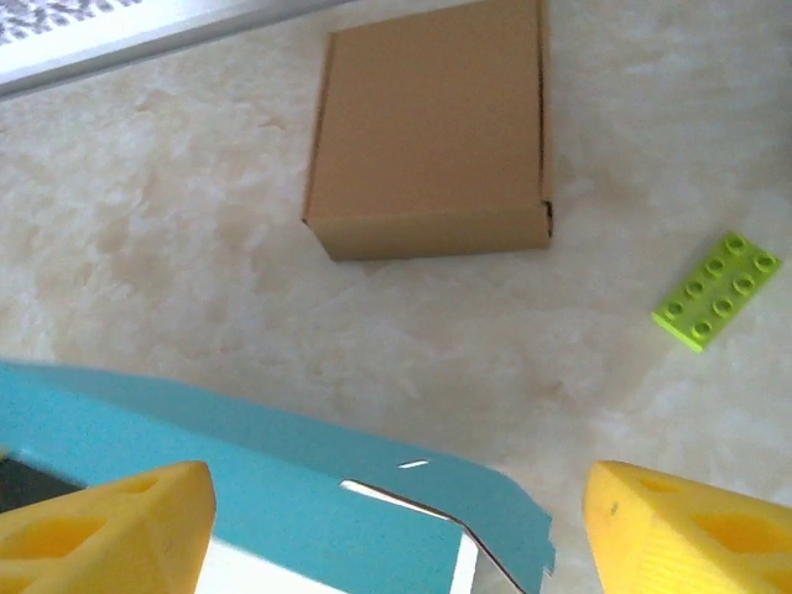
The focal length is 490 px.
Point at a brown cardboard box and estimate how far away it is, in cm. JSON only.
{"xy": [430, 166], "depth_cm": 29.0}
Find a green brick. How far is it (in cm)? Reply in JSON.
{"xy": [724, 281], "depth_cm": 25.8}
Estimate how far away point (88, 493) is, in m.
0.08
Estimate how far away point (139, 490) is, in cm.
7.8
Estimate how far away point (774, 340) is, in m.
0.25
